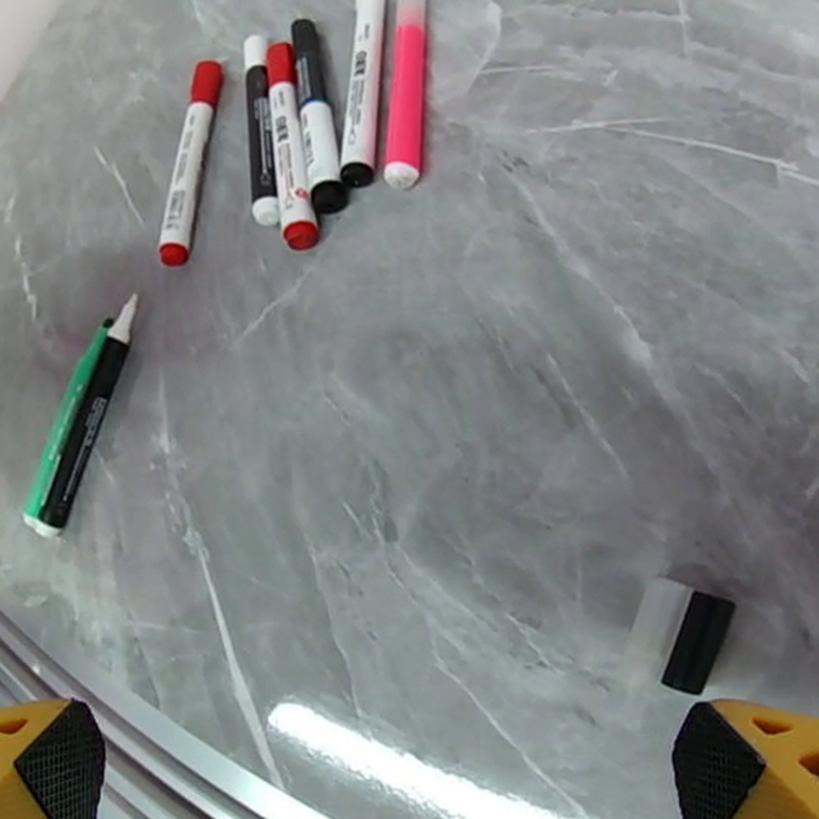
Question: Would panning the wrist camera slightly right bring the red cap near (207, 82) nearer the image centre?
Answer: No.

Question: Which border of the image, left or right, is nearer to the black pen near (80, 439)?
Answer: Left.

Question: If the black pen near (80, 439) were knocked straight sideways toward the closer of the photo's left and right edges, which edge would it head for, right or left?
Answer: Left.

Question: If someone wants the gripper to back off from the red cap near (207, 82), which way, left or right, should they move it in the camera's view?
Answer: Right.

Question: If the items were listed from top to bottom as they appear in the image, would the black pen near (80, 439) come before the pink pen near (410, 17)?
Answer: No.

Question: Were the photo printed and hung upside down on a wall, which of the red cap near (207, 82) or the black pen near (80, 439) would be seen nearer the floor?
Answer: The red cap.

